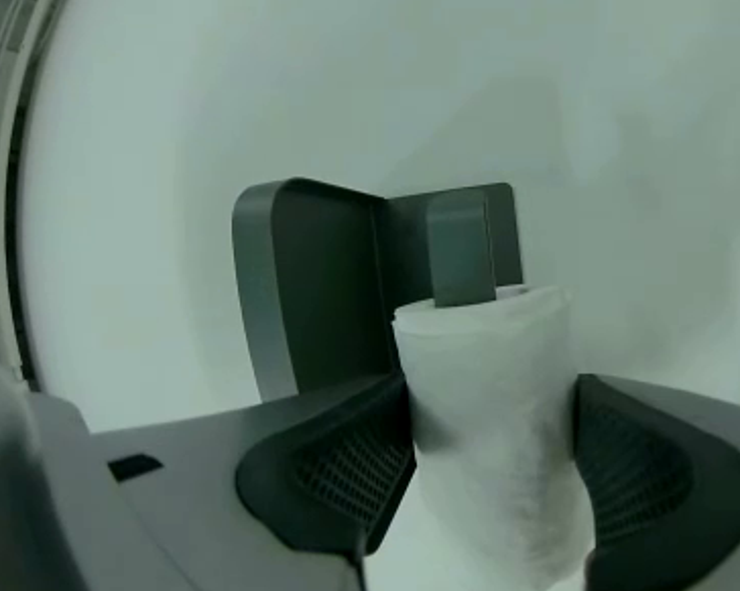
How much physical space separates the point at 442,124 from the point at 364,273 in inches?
3.97

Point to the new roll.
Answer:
[484, 411]

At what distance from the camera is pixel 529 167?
5.84 inches

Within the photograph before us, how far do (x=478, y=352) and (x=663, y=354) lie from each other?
0.162m

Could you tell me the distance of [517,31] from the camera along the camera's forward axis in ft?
0.432

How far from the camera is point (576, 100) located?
0.128 meters

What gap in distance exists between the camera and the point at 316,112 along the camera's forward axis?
0.201 metres

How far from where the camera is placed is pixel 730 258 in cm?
10.5

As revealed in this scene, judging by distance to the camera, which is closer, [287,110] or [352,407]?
[352,407]

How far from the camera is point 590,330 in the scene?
153mm

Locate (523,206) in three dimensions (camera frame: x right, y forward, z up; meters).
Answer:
(0.085, 0.154, 0.049)

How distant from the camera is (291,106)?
0.686 ft

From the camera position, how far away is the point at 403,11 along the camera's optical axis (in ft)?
0.524

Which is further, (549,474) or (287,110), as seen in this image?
(287,110)

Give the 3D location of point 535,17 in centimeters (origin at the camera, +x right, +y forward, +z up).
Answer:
(9.2, 12.4, 17.8)

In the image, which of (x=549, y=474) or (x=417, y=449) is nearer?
(x=549, y=474)

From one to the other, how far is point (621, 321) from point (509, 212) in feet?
0.320

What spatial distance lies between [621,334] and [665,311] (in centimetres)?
3.3
